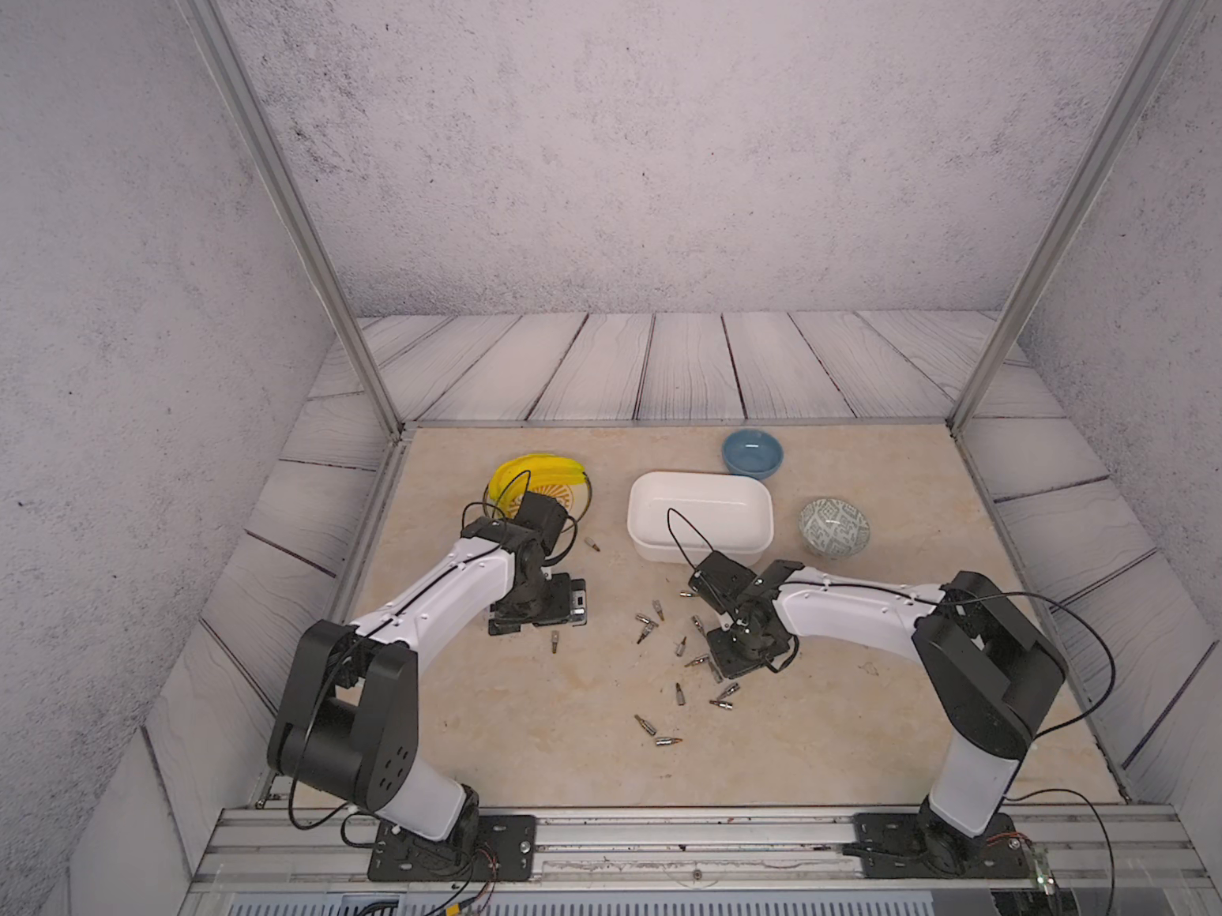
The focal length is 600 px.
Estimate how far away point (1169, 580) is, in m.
0.774
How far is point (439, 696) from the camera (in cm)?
88.4
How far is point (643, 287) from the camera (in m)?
1.044
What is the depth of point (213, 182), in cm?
76.1
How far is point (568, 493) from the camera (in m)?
1.111
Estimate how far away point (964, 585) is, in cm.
51.6
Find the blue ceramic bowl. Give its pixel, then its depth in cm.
(757, 453), 115.1 cm
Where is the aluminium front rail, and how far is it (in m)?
(577, 846), 0.757 m
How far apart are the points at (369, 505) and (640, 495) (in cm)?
53.7
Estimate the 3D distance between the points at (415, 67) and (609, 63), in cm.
25.6
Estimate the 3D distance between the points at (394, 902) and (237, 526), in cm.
51.3
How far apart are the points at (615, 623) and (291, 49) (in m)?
0.909
